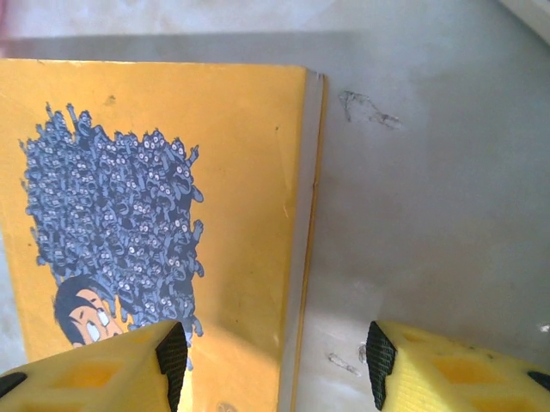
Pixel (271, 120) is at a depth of 7.8cm.
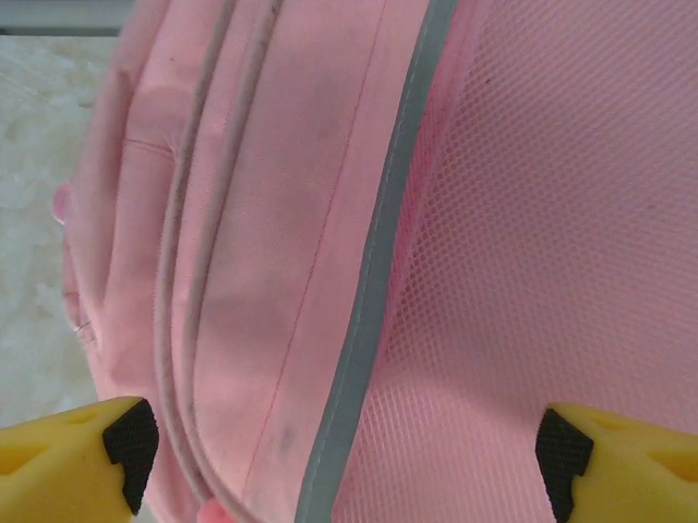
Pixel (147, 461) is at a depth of 9.2cm.
